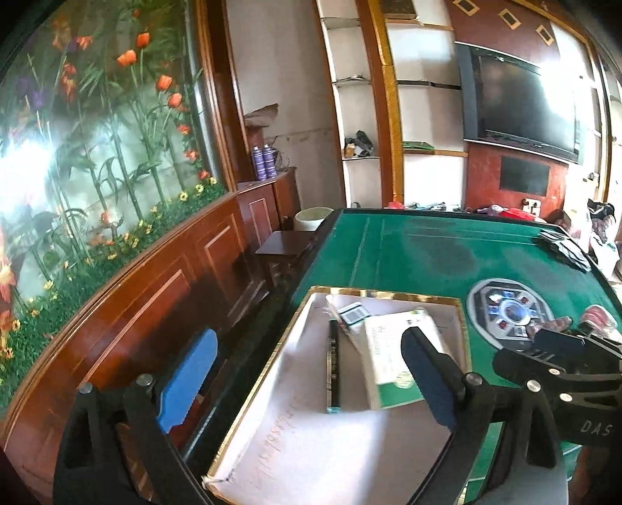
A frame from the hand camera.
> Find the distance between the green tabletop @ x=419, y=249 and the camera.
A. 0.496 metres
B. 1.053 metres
A.
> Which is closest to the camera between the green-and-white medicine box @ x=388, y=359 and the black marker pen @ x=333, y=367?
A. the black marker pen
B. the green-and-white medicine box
B.
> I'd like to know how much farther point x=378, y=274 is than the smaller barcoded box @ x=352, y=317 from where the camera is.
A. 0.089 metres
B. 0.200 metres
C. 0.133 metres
C.
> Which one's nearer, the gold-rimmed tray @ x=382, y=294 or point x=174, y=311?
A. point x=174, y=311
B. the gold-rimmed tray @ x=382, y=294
B.
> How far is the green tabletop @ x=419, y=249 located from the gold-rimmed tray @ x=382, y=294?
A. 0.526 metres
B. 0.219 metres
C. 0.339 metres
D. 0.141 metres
B.
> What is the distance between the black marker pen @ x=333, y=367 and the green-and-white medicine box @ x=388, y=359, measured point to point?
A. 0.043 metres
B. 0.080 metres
B.
